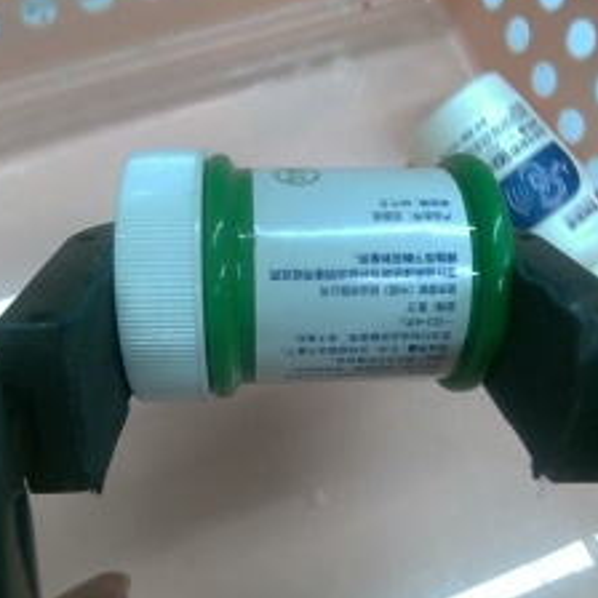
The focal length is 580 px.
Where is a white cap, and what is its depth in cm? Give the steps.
Location: (158, 252)
Edge pixels: (115, 276), (200, 274)
Span in the image = √((200 − 115)² + (276 − 274)²) = 85 px
Real span ≈ 1.3 cm
Distance from the camera = focal length × real span / span in the image = 580 × 1.3 / 85 = 8.9 cm
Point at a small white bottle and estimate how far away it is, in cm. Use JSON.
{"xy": [484, 124], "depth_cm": 13.9}
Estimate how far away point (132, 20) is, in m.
0.156
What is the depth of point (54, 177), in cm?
15.5
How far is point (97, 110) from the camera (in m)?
0.161
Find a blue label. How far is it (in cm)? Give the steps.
Location: (537, 188)
Edge pixels: (523, 166), (555, 209)
Span in the image = √((555 − 523)² + (209 − 166)²) = 54 px
Real span ≈ 1.3 cm
Distance from the camera = focal length × real span / span in the image = 580 × 1.3 / 54 = 14.0 cm
